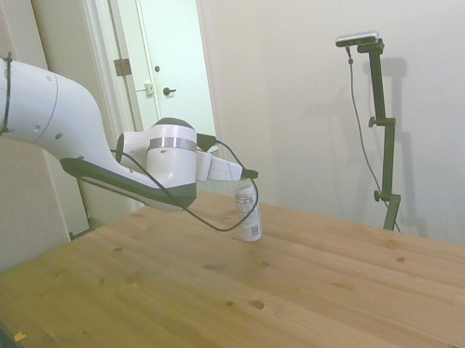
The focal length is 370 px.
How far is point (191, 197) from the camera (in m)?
0.692
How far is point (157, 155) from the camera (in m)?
0.690
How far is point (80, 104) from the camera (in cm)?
53.4
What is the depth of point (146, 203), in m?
0.676
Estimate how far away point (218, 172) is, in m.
0.798
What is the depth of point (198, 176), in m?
0.787
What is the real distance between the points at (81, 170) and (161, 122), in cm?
19.9
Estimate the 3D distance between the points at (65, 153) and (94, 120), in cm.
6.3
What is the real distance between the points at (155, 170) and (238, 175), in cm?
20.6
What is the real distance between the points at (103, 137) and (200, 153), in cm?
26.1
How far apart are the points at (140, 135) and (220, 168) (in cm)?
18.3
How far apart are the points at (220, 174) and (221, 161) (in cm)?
2.8
